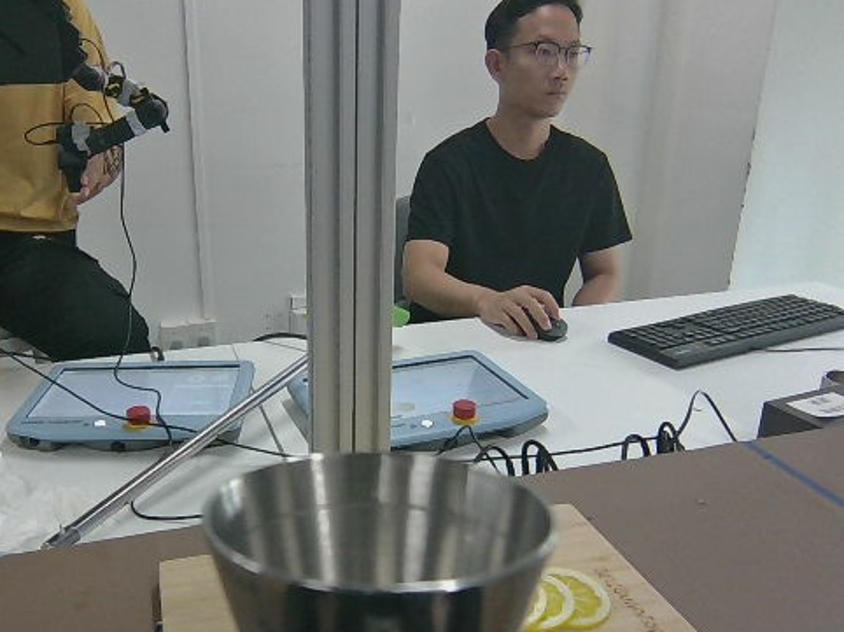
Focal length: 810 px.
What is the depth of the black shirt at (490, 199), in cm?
184.9
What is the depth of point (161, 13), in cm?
227.7
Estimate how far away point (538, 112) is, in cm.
167.3
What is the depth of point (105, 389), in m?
1.123
